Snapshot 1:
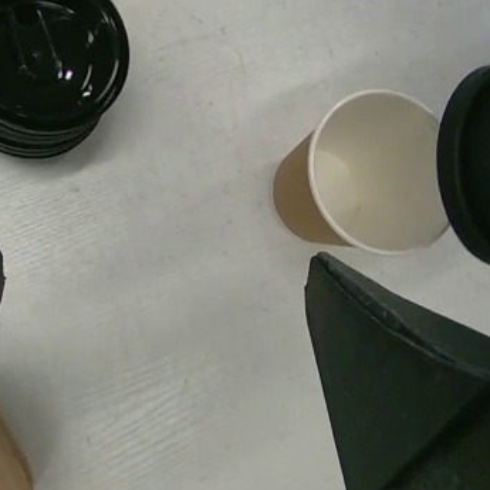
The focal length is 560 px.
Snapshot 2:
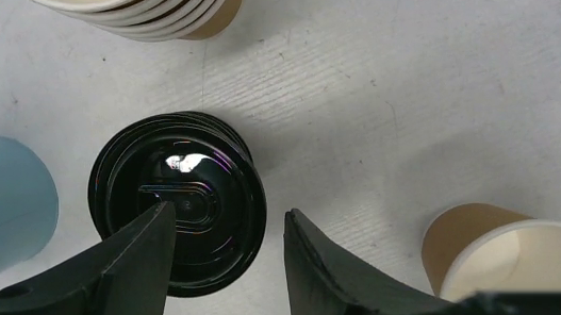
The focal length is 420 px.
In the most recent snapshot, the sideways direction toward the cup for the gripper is right.
